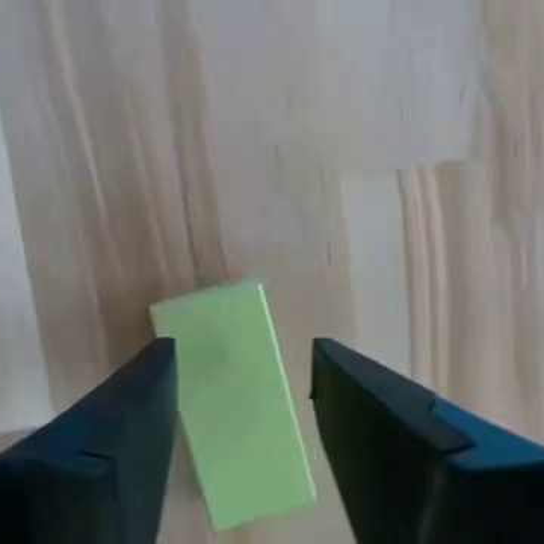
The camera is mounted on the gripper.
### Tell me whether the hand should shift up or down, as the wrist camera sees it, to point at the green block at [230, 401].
The answer is down.

